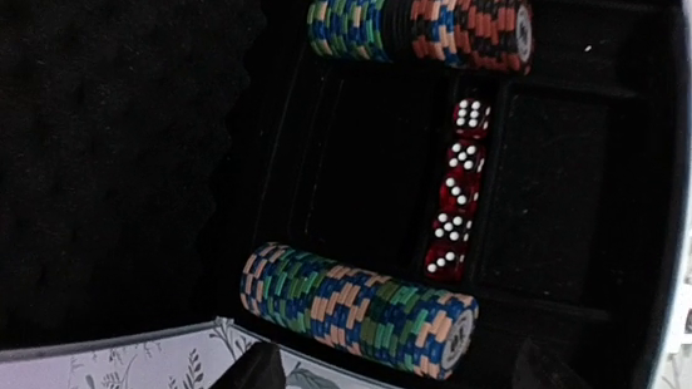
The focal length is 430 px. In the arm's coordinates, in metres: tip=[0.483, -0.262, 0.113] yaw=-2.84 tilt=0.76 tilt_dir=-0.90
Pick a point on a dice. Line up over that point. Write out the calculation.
Dice: at (471, 114)
Spot straight below the gripper: (457, 321)
Offset right in the picture: about 0.005 m
Offset up in the picture: about 0.090 m
Picture right, in the arm's axes = (cos(yaw), sin(yaw)) = (cos(-2.84), sin(-2.84)) = (-0.955, -0.297)
Picture up, in the arm's axes = (-sin(yaw), cos(yaw)) = (0.297, -0.955)
Move = offset right * picture right + offset up * picture up = 0.005 * (-0.955, -0.297) + 0.090 * (0.297, -0.955) = (0.022, -0.087) m
Goal = tip + move = (0.483, -0.262) + (0.022, -0.087) = (0.505, -0.349) m
Length of the move = sqrt(0.022^2 + (-0.087)^2) = 0.090 m
Lined up before the move (within 0.02 m)? 0.090 >= 0.02, so no
